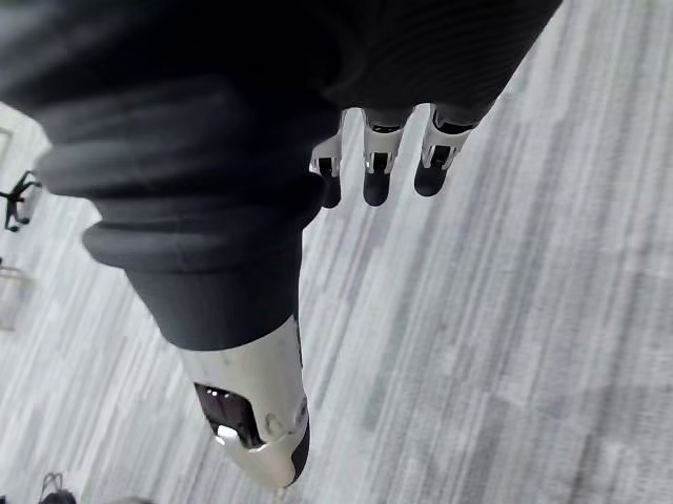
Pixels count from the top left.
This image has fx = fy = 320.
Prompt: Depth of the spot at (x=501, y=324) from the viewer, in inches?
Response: approx. 19.7 inches

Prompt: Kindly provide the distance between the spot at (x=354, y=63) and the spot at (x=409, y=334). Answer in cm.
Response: approx. 55.6 centimeters

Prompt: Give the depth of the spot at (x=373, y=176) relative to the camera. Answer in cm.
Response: approx. 17.6 centimeters

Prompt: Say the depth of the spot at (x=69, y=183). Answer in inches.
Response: approx. 1.9 inches

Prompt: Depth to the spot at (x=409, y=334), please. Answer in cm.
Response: approx. 57.2 centimeters

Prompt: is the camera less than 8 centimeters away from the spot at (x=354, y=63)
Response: yes

